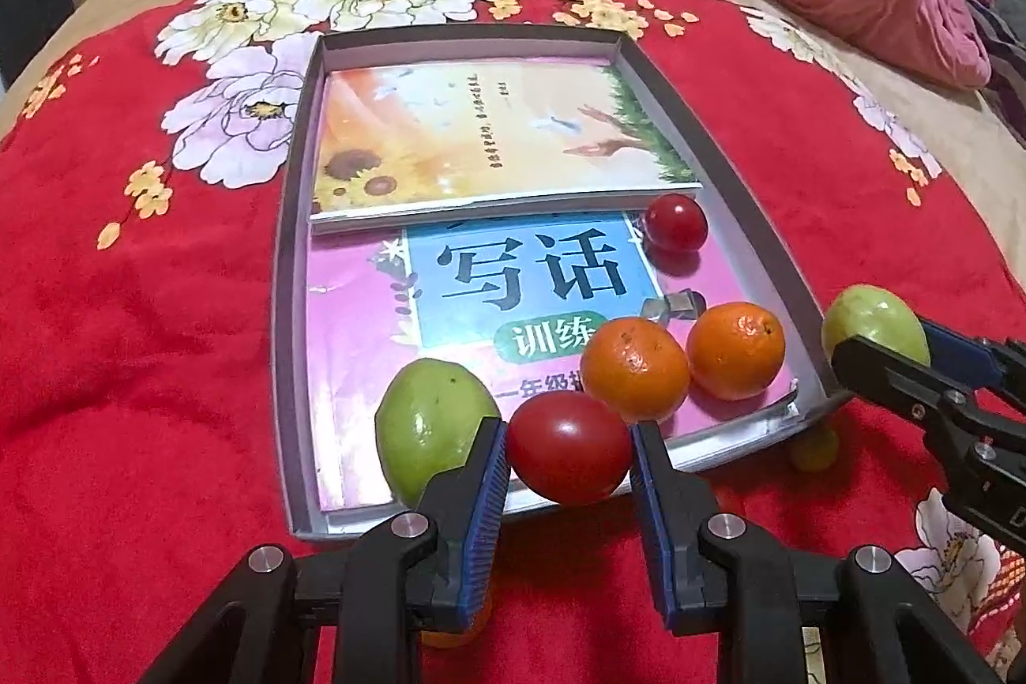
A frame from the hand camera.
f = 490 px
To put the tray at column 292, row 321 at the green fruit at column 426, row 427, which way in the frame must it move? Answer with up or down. down
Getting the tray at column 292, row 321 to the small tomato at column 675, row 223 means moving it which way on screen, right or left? right
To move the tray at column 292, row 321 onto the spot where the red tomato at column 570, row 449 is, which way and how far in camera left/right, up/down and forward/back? right 11 cm, then down 3 cm, then back 6 cm
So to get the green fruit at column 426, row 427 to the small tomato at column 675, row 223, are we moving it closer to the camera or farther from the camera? farther
